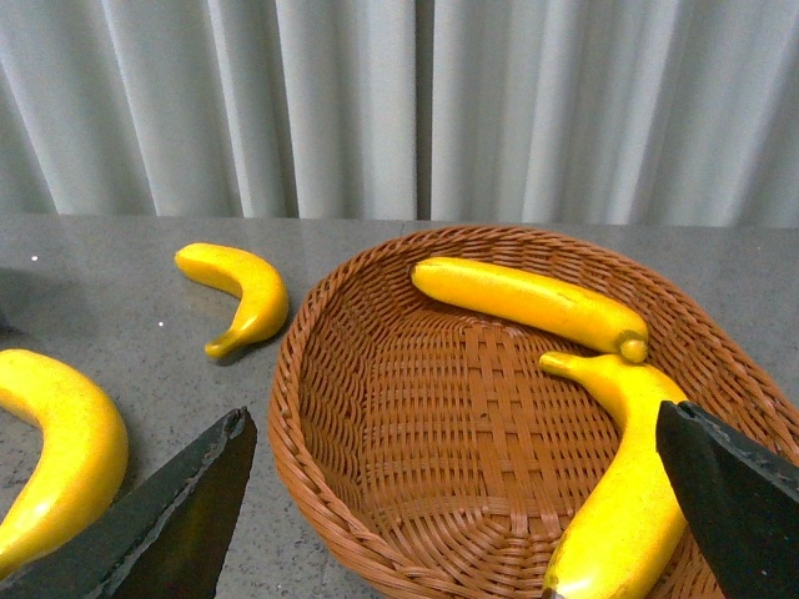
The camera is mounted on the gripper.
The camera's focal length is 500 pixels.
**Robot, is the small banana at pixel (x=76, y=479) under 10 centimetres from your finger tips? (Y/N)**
N.

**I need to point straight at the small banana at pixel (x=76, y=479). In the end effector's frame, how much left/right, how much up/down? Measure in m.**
Left 0.166 metres, down 0.124 metres.

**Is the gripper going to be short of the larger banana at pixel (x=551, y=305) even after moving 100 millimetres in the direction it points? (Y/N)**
Y.

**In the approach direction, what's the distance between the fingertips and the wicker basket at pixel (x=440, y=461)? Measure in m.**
0.122 metres.

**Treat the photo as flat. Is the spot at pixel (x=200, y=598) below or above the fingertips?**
Below.

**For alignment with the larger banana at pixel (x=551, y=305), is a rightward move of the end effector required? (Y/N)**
Y.

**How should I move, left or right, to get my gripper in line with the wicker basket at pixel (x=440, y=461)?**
Right.

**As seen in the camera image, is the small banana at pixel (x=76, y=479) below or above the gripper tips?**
Below.

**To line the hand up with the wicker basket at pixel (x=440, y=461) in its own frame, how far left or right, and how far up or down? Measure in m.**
Right 0.014 metres, down 0.146 metres.

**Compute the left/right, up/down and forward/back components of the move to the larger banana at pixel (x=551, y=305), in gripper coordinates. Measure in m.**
Right 0.101 metres, down 0.111 metres, forward 0.237 metres.

